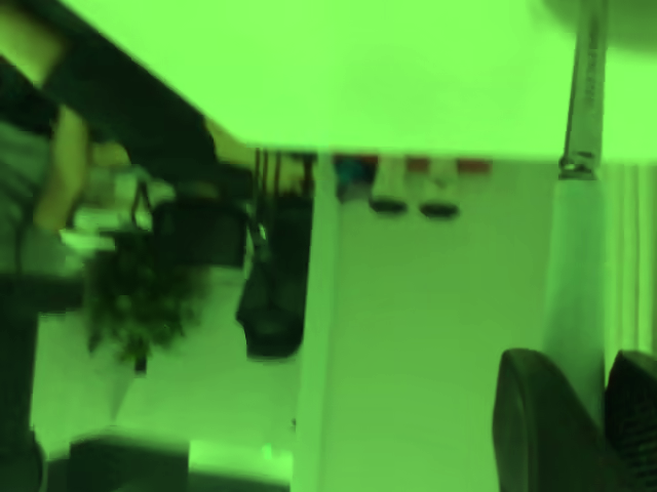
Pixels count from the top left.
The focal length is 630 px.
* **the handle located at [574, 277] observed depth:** 12 centimetres
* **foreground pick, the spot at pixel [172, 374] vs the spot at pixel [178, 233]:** the spot at pixel [178, 233]
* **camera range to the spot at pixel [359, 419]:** 132 centimetres
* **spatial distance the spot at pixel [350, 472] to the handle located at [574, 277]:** 127 centimetres
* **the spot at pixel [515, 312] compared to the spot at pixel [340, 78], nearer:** the spot at pixel [340, 78]
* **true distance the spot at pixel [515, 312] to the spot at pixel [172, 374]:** 333 centimetres
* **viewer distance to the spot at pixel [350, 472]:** 131 centimetres
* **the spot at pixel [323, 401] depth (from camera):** 134 centimetres
